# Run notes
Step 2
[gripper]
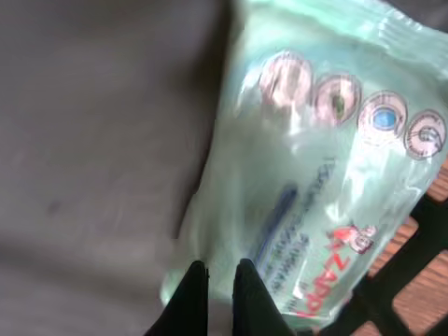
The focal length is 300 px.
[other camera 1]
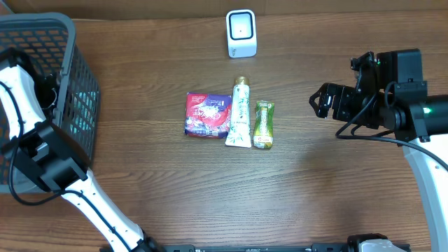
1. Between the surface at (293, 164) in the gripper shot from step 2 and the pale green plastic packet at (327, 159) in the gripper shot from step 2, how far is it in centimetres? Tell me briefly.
Looks like 1.6 cm.
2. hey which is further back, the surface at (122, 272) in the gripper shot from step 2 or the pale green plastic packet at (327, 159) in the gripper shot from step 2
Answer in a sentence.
The surface at (122, 272) in the gripper shot from step 2 is deeper.
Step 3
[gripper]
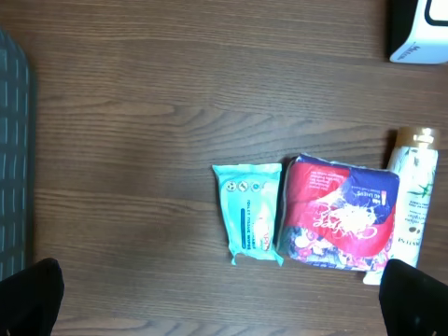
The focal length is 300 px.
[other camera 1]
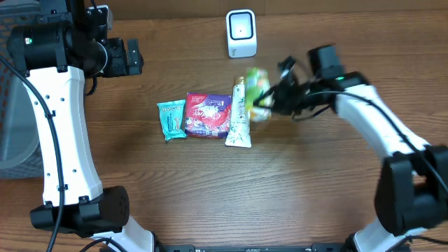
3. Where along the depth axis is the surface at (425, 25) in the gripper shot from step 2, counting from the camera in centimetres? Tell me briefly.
13.4 cm.
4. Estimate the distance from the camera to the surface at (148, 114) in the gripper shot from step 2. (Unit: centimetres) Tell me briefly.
Somewhere near 13.8 cm.
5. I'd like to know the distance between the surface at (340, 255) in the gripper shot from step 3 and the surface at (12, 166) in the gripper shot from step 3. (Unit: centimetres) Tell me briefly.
Roughly 37.8 cm in a straight line.
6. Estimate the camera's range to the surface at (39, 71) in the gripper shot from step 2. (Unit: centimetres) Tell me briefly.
Looks like 12.6 cm.
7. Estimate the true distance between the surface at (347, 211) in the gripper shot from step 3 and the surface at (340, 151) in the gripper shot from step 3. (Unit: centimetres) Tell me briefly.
Looks like 9.9 cm.
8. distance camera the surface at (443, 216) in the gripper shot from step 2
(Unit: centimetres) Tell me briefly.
17.7 cm from the camera.
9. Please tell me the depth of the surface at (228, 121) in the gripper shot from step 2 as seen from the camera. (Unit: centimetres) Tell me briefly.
Close to 13.9 cm.
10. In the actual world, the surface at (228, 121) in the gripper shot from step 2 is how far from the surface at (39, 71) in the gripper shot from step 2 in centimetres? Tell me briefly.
roughly 8.4 cm
